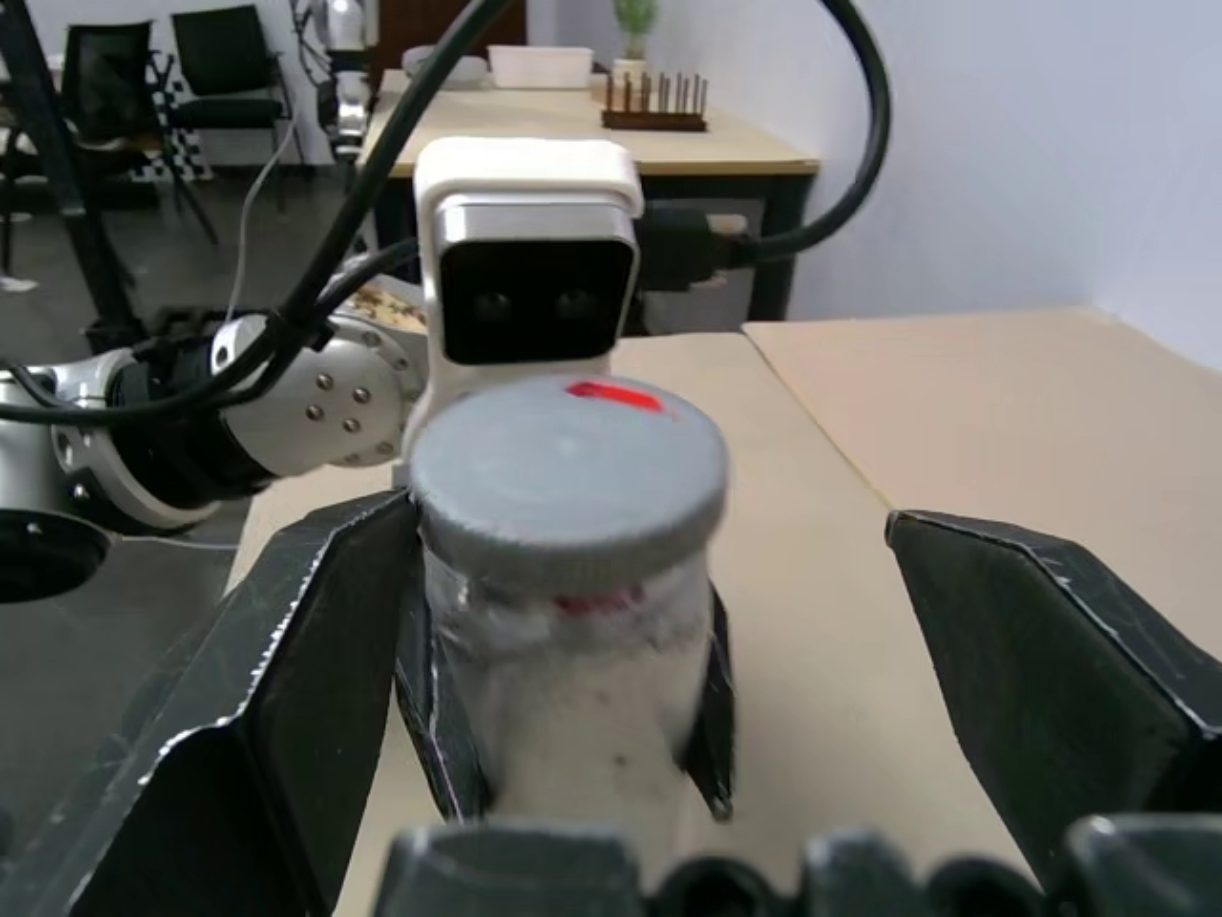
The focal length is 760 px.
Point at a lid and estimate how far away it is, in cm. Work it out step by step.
Location: (562, 486)
Edge pixels: (413, 485), (726, 485)
Apparent size = 726 − 413 = 313 px
Actual size ≈ 4.1 cm
Depth = focal length × actual size ÷ apparent size = 760 × 4.1 ÷ 313 = 10.0 cm
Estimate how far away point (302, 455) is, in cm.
25.6
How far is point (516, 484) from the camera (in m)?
0.096
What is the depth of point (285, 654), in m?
0.062
